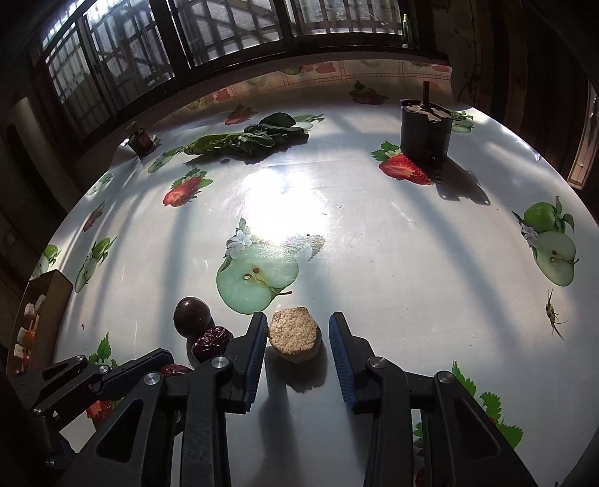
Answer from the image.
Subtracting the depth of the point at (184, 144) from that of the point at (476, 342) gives -29 cm.
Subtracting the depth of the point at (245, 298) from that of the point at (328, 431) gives -6 cm.
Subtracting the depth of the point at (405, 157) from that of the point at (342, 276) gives -7 cm.
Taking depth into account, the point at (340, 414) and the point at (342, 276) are 8 cm apart.
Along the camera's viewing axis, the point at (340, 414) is 10 cm out.
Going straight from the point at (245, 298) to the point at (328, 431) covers 10 cm.
